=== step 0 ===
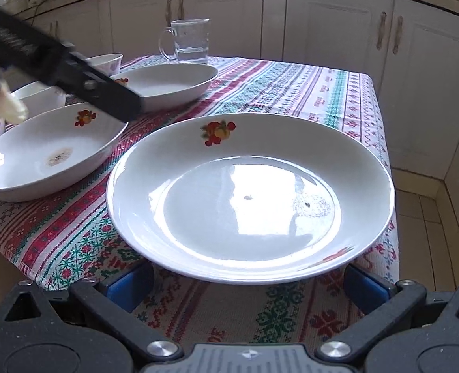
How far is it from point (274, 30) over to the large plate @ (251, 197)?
Approximately 98.1 cm
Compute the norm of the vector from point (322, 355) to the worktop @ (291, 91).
Approximately 41.6 cm
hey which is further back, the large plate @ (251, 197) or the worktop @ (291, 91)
The worktop
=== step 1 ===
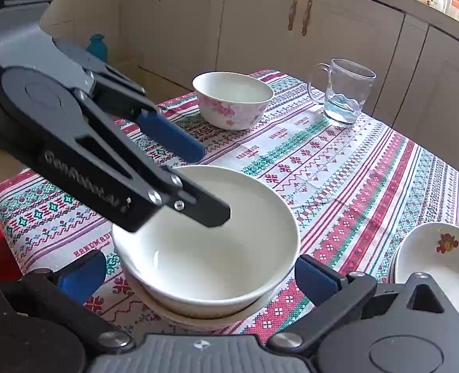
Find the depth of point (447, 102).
Approximately 74.6 cm
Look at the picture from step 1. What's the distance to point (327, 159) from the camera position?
Approximately 37.8 cm
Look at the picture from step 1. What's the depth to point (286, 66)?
Approximately 109.2 cm
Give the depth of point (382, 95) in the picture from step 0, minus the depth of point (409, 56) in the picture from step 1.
18.0 cm
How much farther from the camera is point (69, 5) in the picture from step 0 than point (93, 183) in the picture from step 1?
109.3 cm
